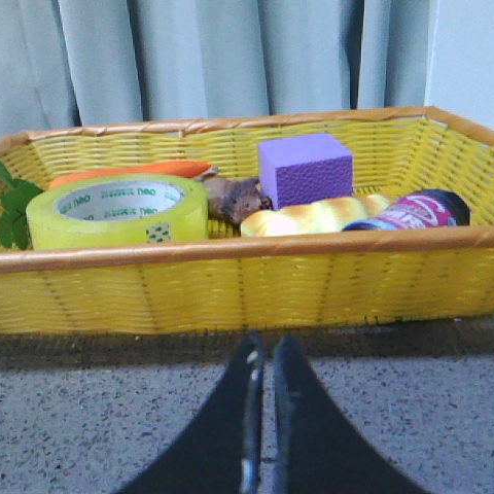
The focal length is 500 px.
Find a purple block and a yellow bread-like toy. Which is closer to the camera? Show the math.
Purple block: pixel (305, 169), depth: about 36.2 cm
Yellow bread-like toy: pixel (327, 215), depth: about 31.9 cm
Compare the depths: 31.9 < 36.2
Answer: yellow bread-like toy
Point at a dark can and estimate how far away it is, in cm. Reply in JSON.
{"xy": [428, 208], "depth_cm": 29.1}
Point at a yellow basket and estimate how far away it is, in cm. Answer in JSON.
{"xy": [227, 282], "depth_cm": 23.6}
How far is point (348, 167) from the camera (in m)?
0.369
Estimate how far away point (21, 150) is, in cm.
45.4
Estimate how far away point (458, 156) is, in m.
0.387
